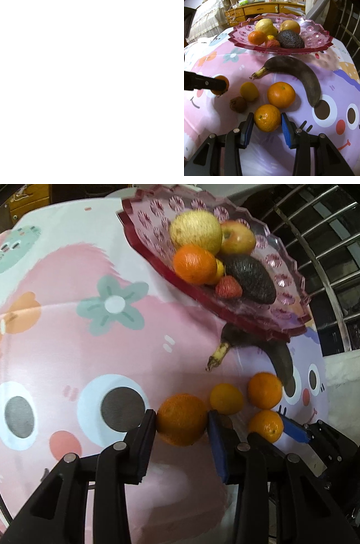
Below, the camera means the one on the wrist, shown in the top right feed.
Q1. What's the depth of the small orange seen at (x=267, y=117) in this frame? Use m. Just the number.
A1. 0.103

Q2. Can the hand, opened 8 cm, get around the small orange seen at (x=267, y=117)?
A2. Yes

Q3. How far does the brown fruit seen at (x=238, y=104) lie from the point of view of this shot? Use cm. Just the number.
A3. 13.3

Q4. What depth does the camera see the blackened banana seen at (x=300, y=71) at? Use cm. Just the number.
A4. 14.4

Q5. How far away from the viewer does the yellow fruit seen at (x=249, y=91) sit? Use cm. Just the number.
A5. 13.8

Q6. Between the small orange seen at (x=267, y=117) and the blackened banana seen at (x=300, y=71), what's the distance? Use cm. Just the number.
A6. 10.4

